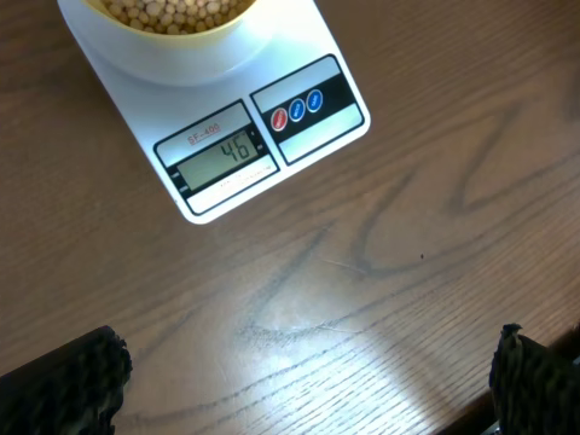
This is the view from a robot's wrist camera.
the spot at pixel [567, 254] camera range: 33.0 centimetres
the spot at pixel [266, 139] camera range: 27.6 centimetres
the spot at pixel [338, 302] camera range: 30.4 centimetres
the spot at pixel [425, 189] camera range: 31.1 centimetres
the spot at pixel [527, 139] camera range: 32.3 centimetres
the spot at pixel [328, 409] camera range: 30.4 centimetres
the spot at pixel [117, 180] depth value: 28.1 centimetres
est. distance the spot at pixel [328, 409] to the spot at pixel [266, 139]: 21.1 centimetres
